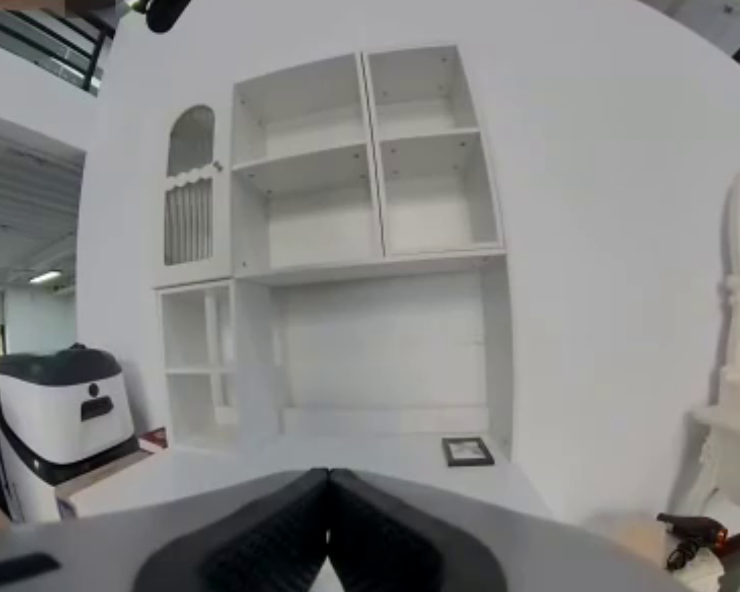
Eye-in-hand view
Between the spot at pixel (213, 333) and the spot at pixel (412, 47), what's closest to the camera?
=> The spot at pixel (412, 47).
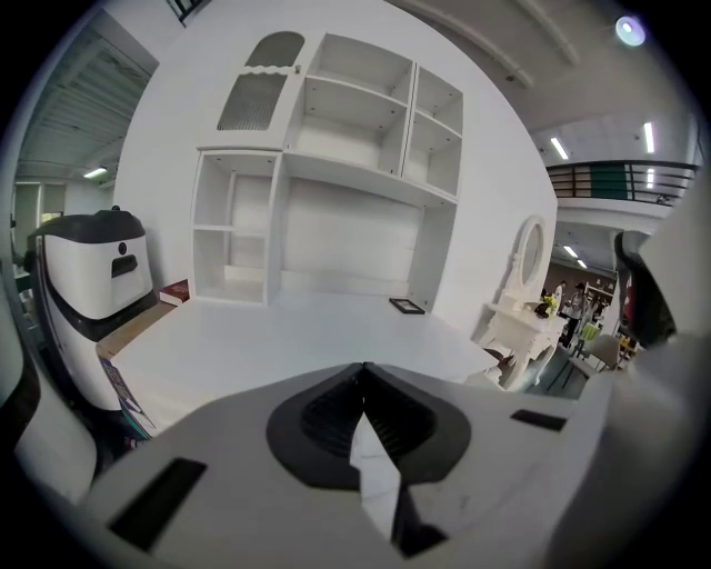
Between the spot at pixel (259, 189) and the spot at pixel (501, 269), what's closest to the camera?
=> The spot at pixel (259, 189).
